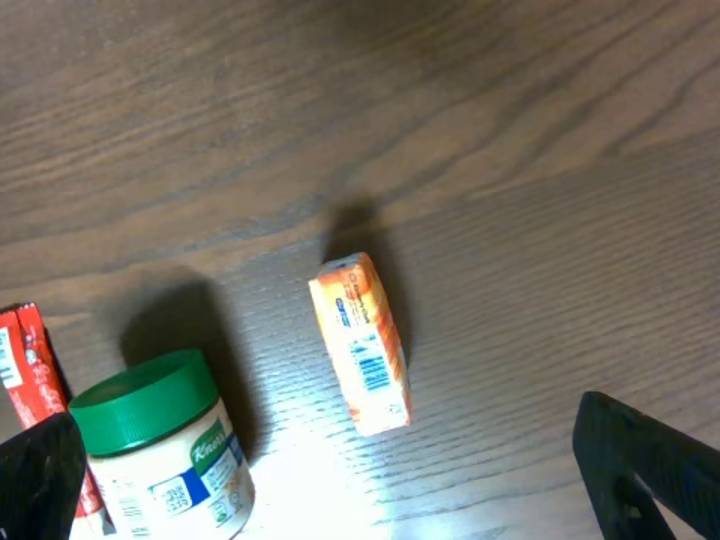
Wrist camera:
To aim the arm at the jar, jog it 65 millimeters to the left and 90 millimeters down.
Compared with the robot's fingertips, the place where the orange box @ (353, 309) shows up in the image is higher.
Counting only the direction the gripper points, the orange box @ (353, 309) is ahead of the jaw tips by 108 millimeters.
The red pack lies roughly 242 millimeters from the fingertips.
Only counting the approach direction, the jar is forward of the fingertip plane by 83 millimeters.
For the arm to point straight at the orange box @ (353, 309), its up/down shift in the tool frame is 30 millimeters down.
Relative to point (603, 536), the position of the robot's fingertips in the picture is higher.
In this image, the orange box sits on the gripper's right.
